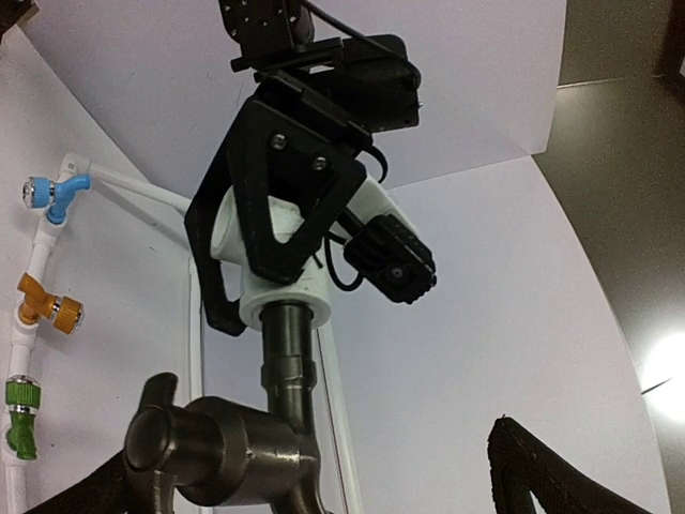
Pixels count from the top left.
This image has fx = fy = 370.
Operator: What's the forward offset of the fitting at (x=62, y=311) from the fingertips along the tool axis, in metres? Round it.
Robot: 0.19 m.
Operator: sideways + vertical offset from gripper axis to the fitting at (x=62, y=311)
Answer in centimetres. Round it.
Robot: Go 29 cm left and 10 cm down.
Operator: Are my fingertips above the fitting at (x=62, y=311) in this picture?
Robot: No.
